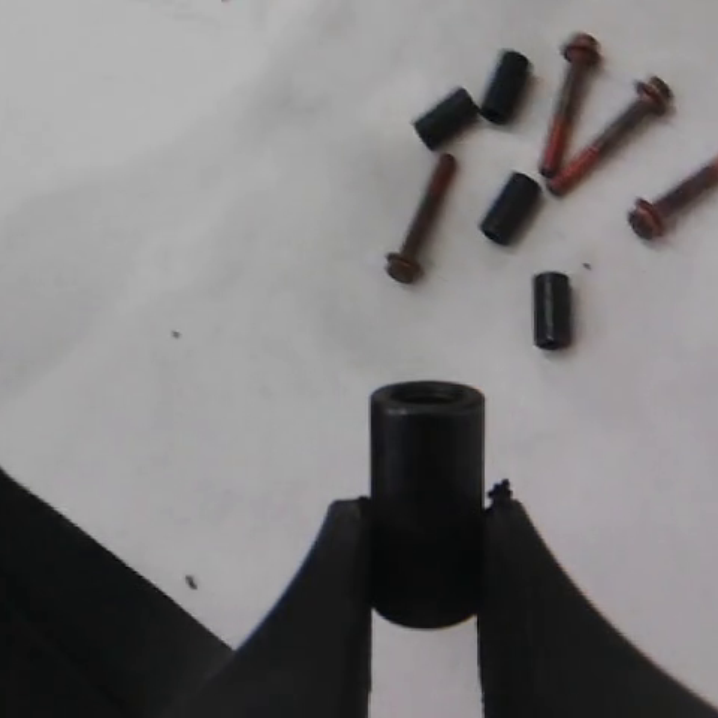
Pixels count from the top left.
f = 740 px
For this image, determine the depth of the black sleeve. In cm, please.
=> 10.7 cm, roughly.
How about the black sleeve, does it exceed 0.72 cm across? Reply YES or NO.
=> YES
So how long's the black sleeve? In cm, please.
=> close to 3.7 cm
